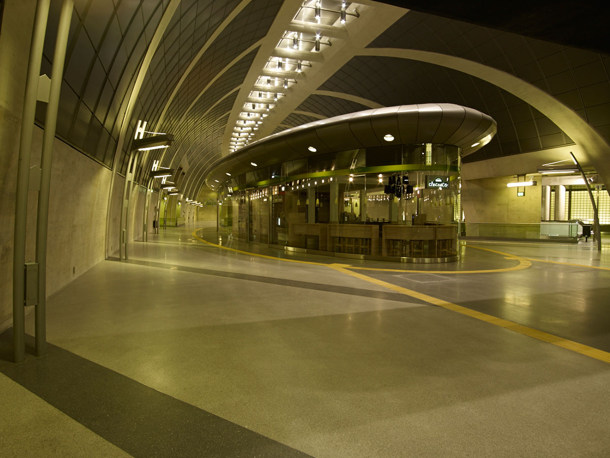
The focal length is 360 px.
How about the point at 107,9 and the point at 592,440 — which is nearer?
the point at 592,440

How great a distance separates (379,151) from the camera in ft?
43.6

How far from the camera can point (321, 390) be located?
3.17 m

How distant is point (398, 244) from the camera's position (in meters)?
12.6

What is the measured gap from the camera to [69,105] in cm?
724

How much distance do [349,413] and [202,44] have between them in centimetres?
1676

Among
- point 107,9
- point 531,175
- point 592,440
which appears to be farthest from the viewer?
point 531,175

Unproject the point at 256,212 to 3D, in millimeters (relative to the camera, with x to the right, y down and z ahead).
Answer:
(-2723, -935, 20324)

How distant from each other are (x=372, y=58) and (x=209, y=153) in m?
34.4

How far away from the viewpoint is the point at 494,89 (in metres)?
23.0

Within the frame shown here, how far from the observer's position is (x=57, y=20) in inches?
215

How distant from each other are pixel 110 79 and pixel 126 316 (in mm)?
6643

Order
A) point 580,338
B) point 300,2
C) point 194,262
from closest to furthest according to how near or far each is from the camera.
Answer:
point 580,338 < point 194,262 < point 300,2

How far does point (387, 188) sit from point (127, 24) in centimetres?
910

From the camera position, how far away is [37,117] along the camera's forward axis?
556 cm

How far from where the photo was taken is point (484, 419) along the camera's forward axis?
2.76 meters

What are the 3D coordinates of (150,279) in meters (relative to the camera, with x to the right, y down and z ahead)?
(-3.68, 1.20, 8.57)

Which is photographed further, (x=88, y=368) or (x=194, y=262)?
(x=194, y=262)

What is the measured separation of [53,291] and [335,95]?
28.9 metres

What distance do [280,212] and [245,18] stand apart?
9.09 meters

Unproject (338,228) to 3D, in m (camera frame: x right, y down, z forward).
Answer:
(1.28, -0.03, 14.05)

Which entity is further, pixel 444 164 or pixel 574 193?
pixel 574 193

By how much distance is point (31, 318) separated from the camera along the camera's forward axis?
5175 millimetres
